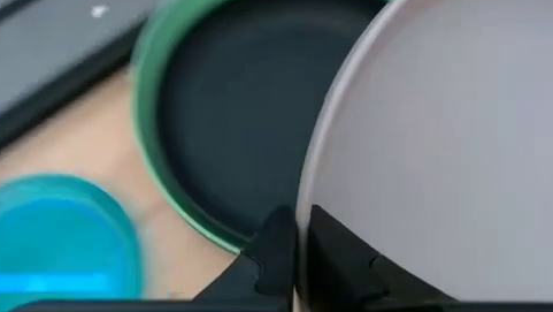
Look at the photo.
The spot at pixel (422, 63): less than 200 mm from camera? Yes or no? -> yes
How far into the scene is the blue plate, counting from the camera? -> 253 mm
